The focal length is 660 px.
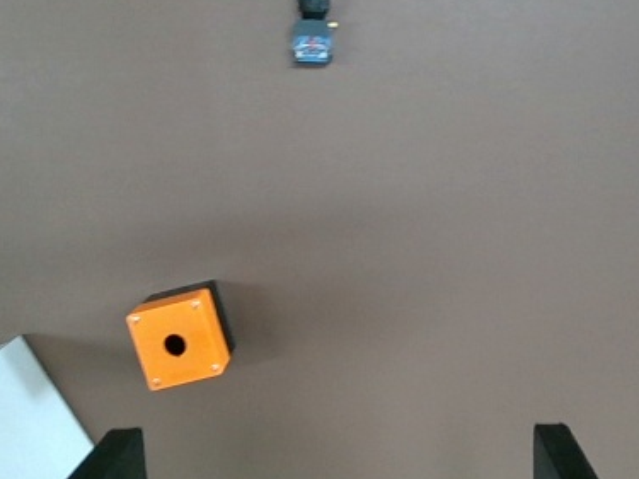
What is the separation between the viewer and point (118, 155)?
2.199ft

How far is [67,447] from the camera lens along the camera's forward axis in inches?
27.32

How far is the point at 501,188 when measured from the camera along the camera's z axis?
25.43 inches

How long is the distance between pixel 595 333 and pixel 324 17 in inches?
16.70

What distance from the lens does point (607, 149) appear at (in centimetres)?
62.8

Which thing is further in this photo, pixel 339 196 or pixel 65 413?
pixel 65 413

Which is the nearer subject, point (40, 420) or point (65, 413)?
point (40, 420)

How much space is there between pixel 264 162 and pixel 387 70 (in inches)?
5.95

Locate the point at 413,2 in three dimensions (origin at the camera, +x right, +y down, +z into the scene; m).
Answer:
(0.090, -0.227, 0.612)

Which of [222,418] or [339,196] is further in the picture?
[222,418]

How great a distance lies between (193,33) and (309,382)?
37.3cm

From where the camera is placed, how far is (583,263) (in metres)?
0.657

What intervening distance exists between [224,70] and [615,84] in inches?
15.10

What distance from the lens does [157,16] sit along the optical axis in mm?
636

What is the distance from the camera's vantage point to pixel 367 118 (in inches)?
25.24

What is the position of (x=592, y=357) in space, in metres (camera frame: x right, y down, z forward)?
(0.288, 0.124, 0.679)

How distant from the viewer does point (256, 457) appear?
2.411ft

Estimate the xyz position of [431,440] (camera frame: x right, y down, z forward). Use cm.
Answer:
(12.2, 21.6, 71.5)

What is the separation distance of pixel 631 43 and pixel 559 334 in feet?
0.996

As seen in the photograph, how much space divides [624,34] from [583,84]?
2.40 inches

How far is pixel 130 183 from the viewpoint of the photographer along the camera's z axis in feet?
2.217
